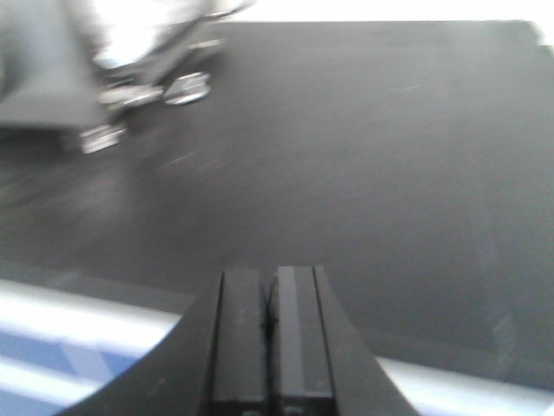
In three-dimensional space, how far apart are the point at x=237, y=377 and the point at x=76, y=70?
0.471 m
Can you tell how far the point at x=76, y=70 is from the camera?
0.470 m
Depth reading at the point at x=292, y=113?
0.522 m
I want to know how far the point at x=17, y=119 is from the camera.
0.502 m
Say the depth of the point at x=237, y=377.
0.077 m
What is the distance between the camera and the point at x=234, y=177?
0.418 m
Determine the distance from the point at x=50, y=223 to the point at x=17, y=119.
0.202 m
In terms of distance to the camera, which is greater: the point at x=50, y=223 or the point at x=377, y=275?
the point at x=50, y=223
